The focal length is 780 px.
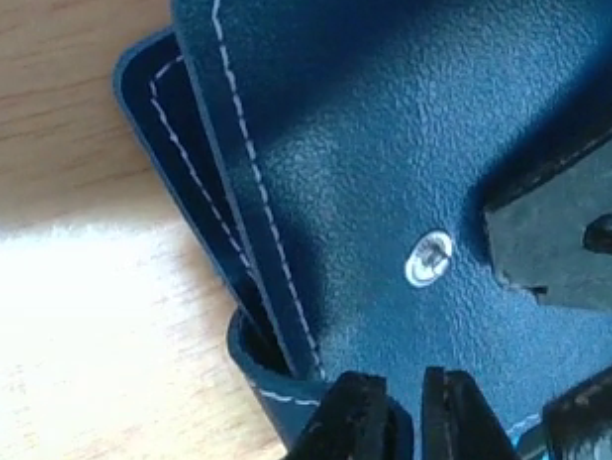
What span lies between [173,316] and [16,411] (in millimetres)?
24

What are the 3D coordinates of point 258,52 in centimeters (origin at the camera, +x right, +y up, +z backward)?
(-0.5, 1.9, -8.2)

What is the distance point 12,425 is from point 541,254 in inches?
3.08

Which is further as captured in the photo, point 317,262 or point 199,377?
point 199,377

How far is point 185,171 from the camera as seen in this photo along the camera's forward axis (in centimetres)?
9.7

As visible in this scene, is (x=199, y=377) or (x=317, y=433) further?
(x=199, y=377)

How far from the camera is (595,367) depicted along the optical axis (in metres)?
0.146

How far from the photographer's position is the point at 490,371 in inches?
5.13

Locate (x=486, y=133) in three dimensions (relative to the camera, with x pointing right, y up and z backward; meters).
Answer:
(0.025, 0.013, -0.104)

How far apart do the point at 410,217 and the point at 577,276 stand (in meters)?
0.030

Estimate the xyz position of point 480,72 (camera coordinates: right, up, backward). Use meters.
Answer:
(0.023, 0.020, -0.098)

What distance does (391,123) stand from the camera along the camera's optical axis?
0.312 feet

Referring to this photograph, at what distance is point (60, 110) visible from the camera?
0.094m

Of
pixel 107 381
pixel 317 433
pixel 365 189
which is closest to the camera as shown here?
pixel 317 433

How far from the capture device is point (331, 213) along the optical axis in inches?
3.81

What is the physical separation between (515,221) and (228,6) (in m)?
0.054

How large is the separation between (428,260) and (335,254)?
0.017 meters

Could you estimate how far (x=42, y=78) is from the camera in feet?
0.300

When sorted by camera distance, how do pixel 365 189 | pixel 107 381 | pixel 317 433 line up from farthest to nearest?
1. pixel 107 381
2. pixel 365 189
3. pixel 317 433

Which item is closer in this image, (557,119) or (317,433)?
(317,433)

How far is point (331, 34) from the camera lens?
0.085m

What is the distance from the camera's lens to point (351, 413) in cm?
8.2
